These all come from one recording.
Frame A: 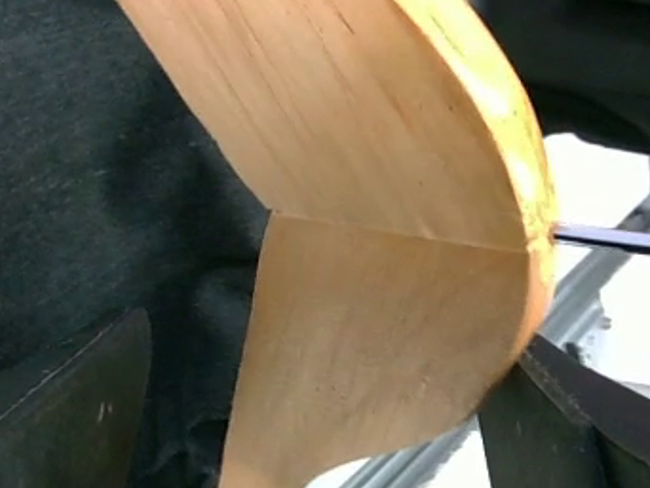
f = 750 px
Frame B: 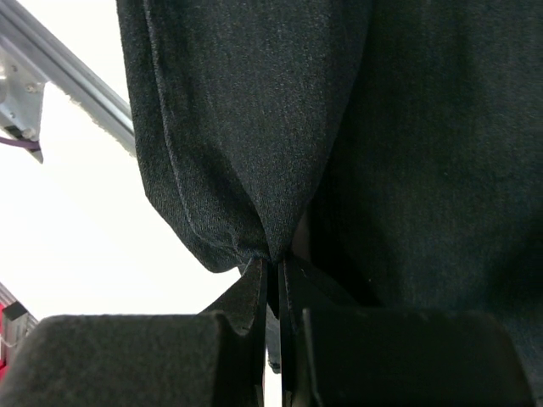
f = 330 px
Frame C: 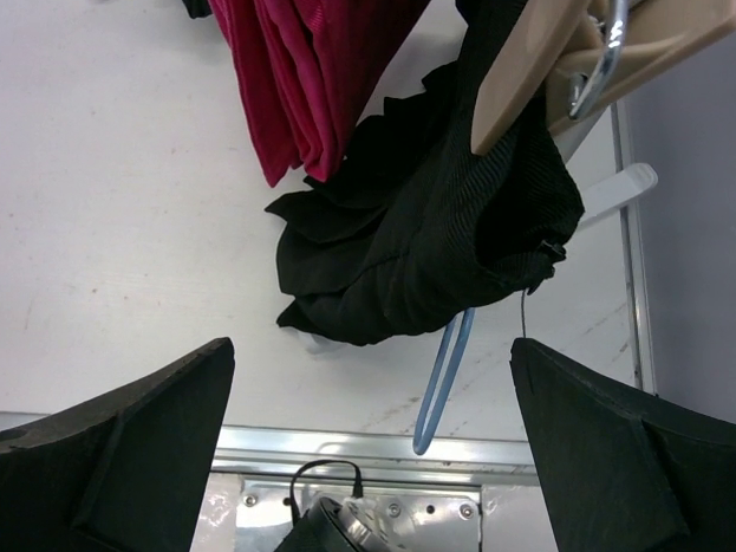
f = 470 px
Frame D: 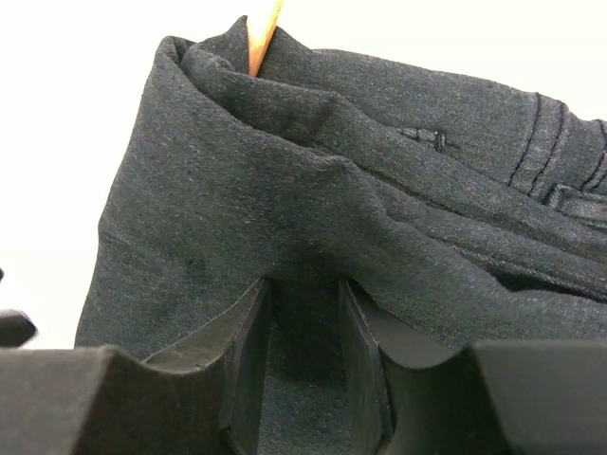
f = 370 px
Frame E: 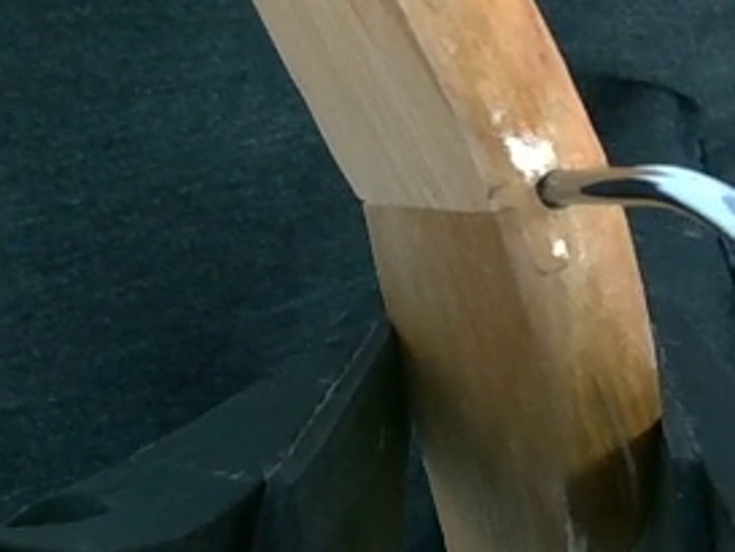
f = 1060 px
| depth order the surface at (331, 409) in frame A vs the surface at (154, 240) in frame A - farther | The surface at (154, 240) in frame A. |
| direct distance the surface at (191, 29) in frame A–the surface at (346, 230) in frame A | 38 millimeters. |
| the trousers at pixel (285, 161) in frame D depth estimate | 124 millimeters. |
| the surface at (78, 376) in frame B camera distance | 31 millimeters. |
